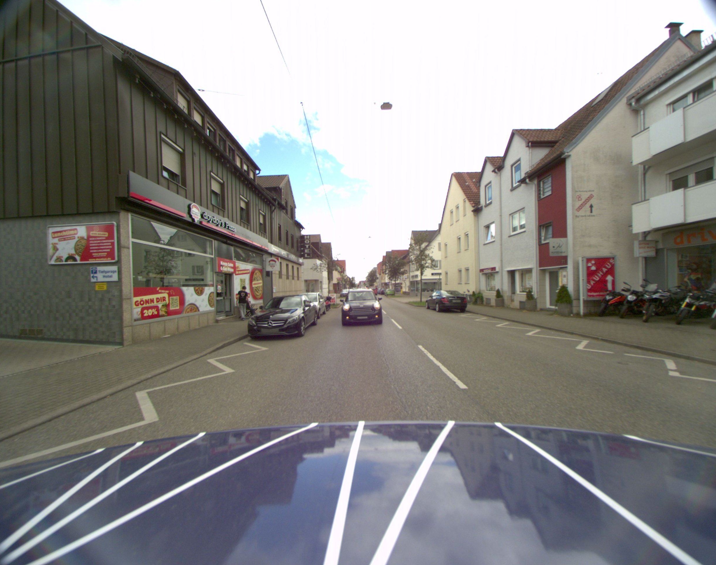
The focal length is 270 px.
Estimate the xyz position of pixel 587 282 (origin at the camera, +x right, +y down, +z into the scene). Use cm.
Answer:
(971, 1, 1104)

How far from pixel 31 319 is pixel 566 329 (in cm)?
1697

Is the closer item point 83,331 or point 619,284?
point 83,331

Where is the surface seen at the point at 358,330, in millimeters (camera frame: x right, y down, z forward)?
(18, 1941, 10726)

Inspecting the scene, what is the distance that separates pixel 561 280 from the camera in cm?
1281

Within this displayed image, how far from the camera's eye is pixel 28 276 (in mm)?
7584

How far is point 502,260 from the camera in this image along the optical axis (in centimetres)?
1747

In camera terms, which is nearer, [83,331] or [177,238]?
[83,331]

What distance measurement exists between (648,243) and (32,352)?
21.1 metres

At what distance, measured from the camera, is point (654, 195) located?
10837mm

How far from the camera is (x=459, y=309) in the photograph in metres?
16.0

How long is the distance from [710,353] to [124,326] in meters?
14.6

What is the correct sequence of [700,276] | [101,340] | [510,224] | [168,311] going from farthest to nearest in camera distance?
1. [510,224]
2. [700,276]
3. [168,311]
4. [101,340]

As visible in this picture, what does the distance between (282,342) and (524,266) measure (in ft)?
45.9

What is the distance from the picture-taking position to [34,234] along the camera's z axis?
7.55 metres

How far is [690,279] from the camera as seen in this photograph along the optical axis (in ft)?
33.1

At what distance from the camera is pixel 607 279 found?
36.3 feet

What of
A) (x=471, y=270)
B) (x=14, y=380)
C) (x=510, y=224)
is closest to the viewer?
(x=14, y=380)

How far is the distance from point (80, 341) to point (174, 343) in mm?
2129

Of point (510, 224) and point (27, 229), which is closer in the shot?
point (27, 229)

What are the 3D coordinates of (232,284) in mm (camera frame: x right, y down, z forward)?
(-6327, 143, 13505)

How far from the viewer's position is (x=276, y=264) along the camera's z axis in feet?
59.3

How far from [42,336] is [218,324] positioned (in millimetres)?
5119
